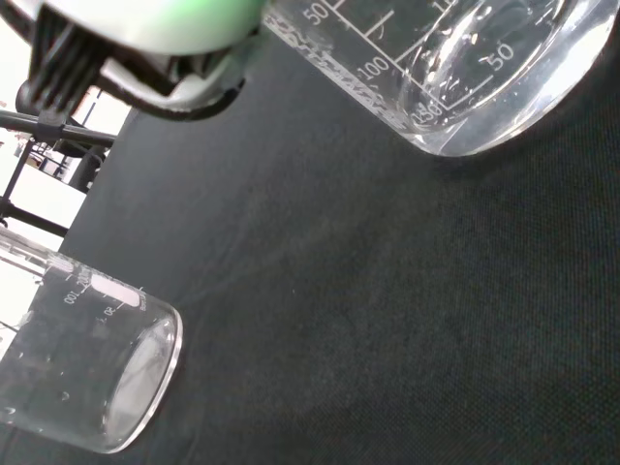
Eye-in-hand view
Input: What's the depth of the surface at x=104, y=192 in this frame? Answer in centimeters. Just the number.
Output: 61.4
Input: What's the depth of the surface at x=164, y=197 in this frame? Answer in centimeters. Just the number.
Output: 39.4
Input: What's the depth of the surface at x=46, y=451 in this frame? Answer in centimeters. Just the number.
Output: 31.1
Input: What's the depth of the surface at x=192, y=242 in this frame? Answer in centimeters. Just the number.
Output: 29.8
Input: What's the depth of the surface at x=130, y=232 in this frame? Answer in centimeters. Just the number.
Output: 42.2
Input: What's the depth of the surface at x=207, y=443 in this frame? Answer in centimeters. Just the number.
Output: 18.4
